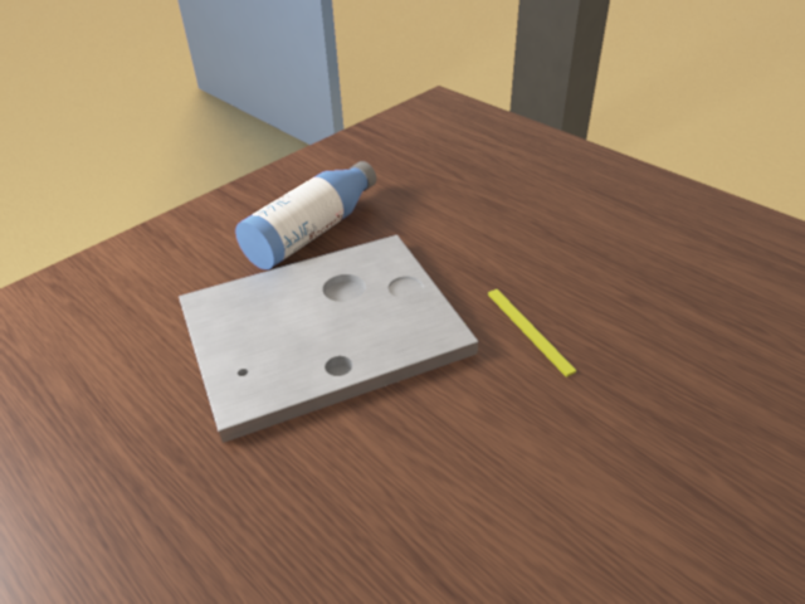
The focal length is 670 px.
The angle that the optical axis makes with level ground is 41°.
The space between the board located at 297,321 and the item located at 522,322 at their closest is 4.6 cm.
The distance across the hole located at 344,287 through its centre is 3.9 cm.
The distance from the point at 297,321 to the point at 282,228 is 10.7 cm.
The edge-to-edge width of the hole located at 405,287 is 3.2 cm.
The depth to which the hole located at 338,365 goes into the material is 1.1 cm.
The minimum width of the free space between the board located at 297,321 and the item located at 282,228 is 0.8 cm.
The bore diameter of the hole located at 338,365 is 2.3 cm.
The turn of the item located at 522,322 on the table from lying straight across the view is 63°.
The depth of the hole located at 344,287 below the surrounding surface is 0.9 cm.
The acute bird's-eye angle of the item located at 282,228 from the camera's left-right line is 52°.
